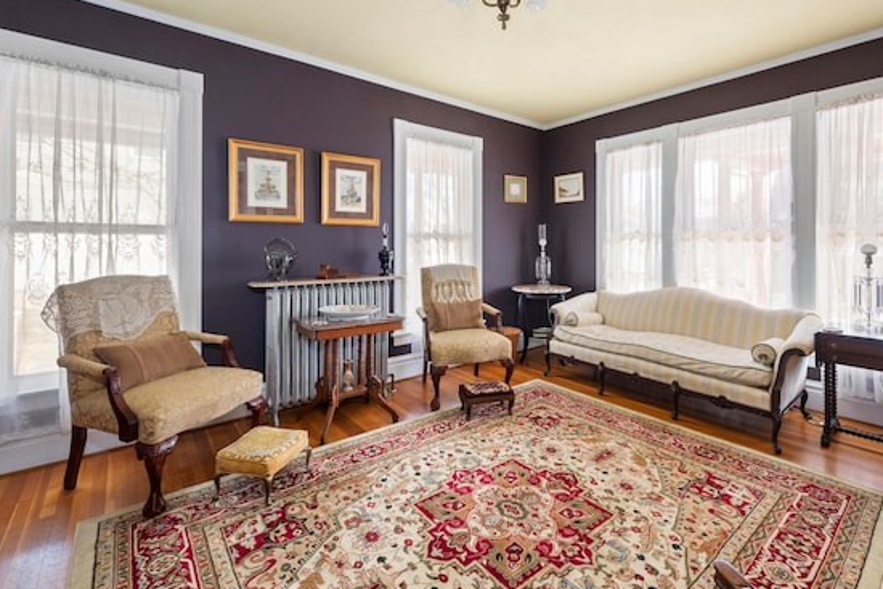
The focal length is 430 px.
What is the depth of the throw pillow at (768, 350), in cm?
281.2
